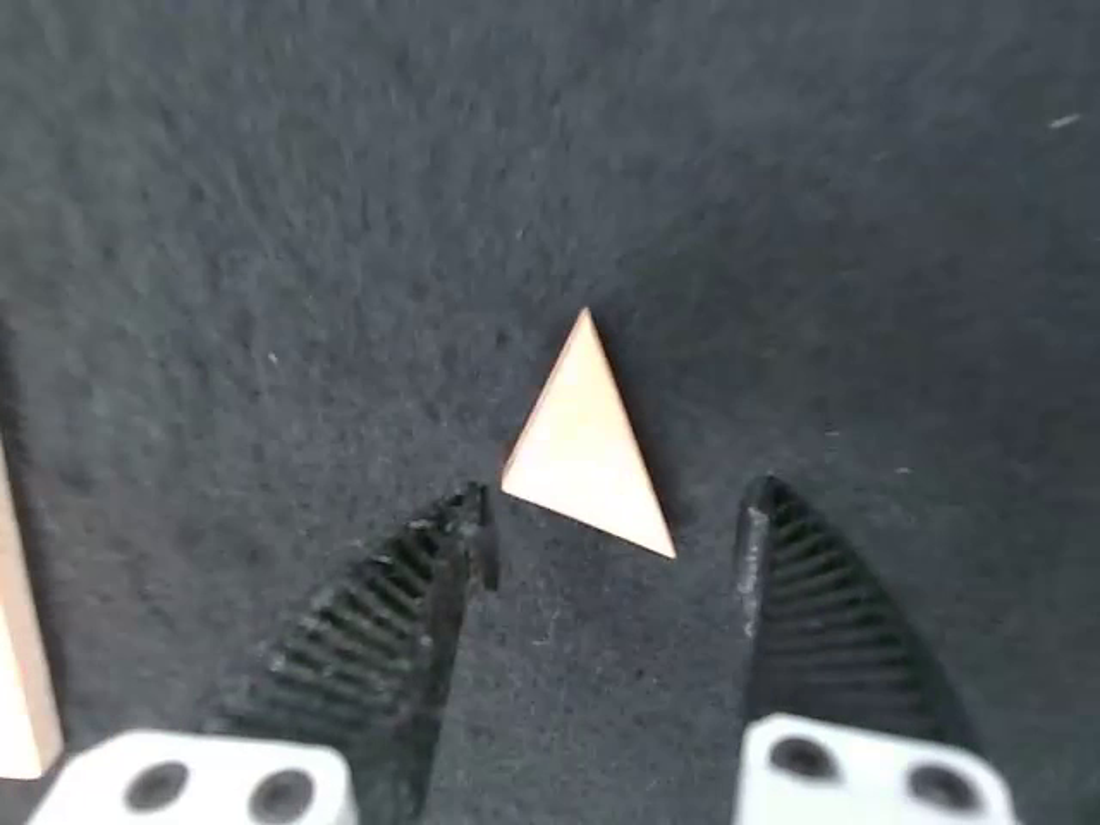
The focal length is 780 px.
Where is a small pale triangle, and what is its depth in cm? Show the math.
Pixel: (574, 464)
Edge pixels: (502, 479), (632, 432)
Apparent span = √((632 - 502)² + (479 - 432)²) = 138 px
Actual span ≈ 2.4 cm
Distance = focal length · actual span / apparent span = 780 · 2.4 / 138 = 13.6 cm
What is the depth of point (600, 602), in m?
0.159
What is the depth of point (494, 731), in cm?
17.3
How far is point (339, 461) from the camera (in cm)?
14.8
